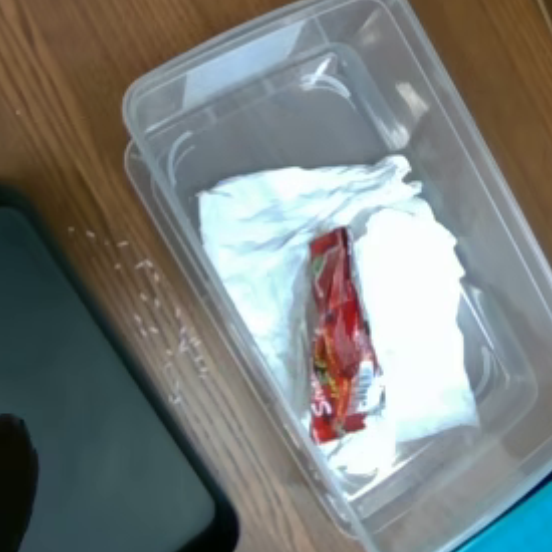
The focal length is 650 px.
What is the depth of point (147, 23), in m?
0.448
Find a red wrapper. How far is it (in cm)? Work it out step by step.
Position in the image: (344, 362)
Opposite edges: (345, 229), (347, 432)
Size in pixels = √((347 - 345)² + (432 - 229)²) = 203 px
Actual size ≈ 12.9 cm
Distance = focal length × actual size / size in pixels = 650 × 12.9 / 203 = 41.3 cm
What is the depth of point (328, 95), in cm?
48.2
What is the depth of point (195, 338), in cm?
44.0
